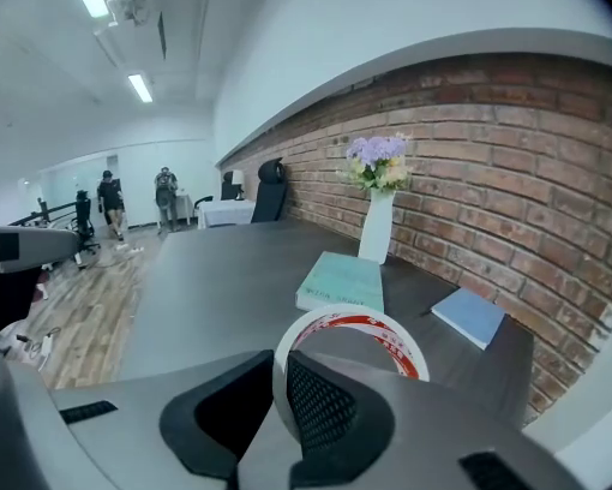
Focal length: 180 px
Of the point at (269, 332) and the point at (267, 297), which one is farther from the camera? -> point at (267, 297)
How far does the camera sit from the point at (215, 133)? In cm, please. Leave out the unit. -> 330.3
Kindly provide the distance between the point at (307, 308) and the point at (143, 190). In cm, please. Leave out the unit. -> 492.0
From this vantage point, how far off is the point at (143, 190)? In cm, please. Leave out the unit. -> 318.5
